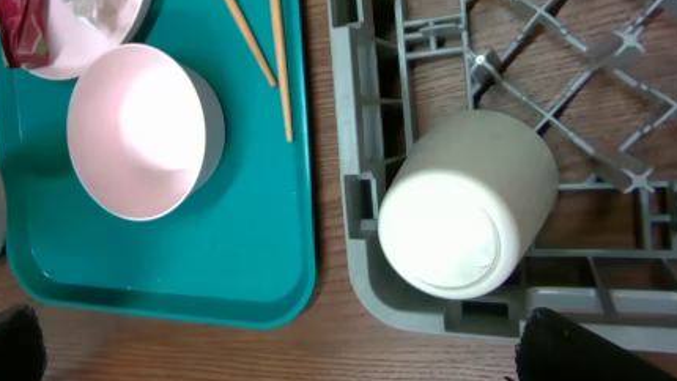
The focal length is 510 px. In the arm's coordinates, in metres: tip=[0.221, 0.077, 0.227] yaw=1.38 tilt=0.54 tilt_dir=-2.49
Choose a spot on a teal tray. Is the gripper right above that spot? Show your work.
Teal tray: pixel (211, 265)
Going straight down, the gripper lands at: (404, 212)
Error right in the picture ≈ -0.162 m
Error up in the picture ≈ -0.076 m
Picture right, in the arm's axes = (cos(yaw), sin(yaw)) = (cos(1.38), sin(1.38)) = (0.190, 0.982)
Picture up, in the arm's axes = (-sin(yaw), cos(yaw)) = (-0.982, 0.190)
Move = error right * picture right + error up * picture up = -0.162 * (0.190, 0.982) + (-0.076) * (-0.982, 0.190) = (0.044, -0.174) m
New position = tip + move = (0.221, 0.077) + (0.044, -0.174) = (0.265, -0.097) m
Length of the move = sqrt(0.044^2 + (-0.174)^2) = 0.179 m
Lined up (within 0.02 m)? 0.179 >= 0.02, so no
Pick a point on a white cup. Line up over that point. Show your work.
White cup: pixel (469, 197)
Going straight down, the gripper lands at: (404, 212)
Error right in the picture ≈ 0.025 m
Error up in the picture ≈ 0.008 m
Picture right, in the arm's axes = (cos(yaw), sin(yaw)) = (cos(1.38), sin(1.38)) = (0.190, 0.982)
Picture up, in the arm's axes = (-sin(yaw), cos(yaw)) = (-0.982, 0.190)
Move = error right * picture right + error up * picture up = 0.025 * (0.190, 0.982) + 0.008 * (-0.982, 0.190) = (-0.003, 0.026) m
New position = tip + move = (0.221, 0.077) + (-0.003, 0.026) = (0.218, 0.103) m
Length of the move = sqrt((-0.003)^2 + 0.026^2) = 0.026 m
Lined up before moving (within 0.02 m)? 0.026 >= 0.02, so no
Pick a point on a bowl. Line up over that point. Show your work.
Bowl: pixel (145, 117)
Going straight down, the gripper lands at: (404, 212)
Error right in the picture ≈ -0.215 m
Error up in the picture ≈ 0.035 m
Picture right, in the arm's axes = (cos(yaw), sin(yaw)) = (cos(1.38), sin(1.38)) = (0.190, 0.982)
Picture up, in the arm's axes = (-sin(yaw), cos(yaw)) = (-0.982, 0.190)
Move = error right * picture right + error up * picture up = -0.215 * (0.190, 0.982) + 0.035 * (-0.982, 0.190) = (-0.075, -0.204) m
New position = tip + move = (0.221, 0.077) + (-0.075, -0.204) = (0.146, -0.127) m
Length of the move = sqrt((-0.075)^2 + (-0.204)^2) = 0.217 m
Lined up before moving (within 0.02 m)? 0.217 >= 0.02, so no
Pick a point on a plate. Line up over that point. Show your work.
Plate: pixel (79, 41)
Going straight down, the gripper lands at: (404, 212)
Error right in the picture ≈ -0.286 m
Error up in the picture ≈ 0.095 m
Picture right, in the arm's axes = (cos(yaw), sin(yaw)) = (cos(1.38), sin(1.38)) = (0.190, 0.982)
Picture up, in the arm's axes = (-sin(yaw), cos(yaw)) = (-0.982, 0.190)
Move = error right * picture right + error up * picture up = -0.286 * (0.190, 0.982) + 0.095 * (-0.982, 0.190) = (-0.148, -0.263) m
New position = tip + move = (0.221, 0.077) + (-0.148, -0.263) = (0.073, -0.186) m
Length of the move = sqrt((-0.148)^2 + (-0.263)^2) = 0.302 m
Lined up before moving (within 0.02 m)? 0.302 >= 0.02, so no
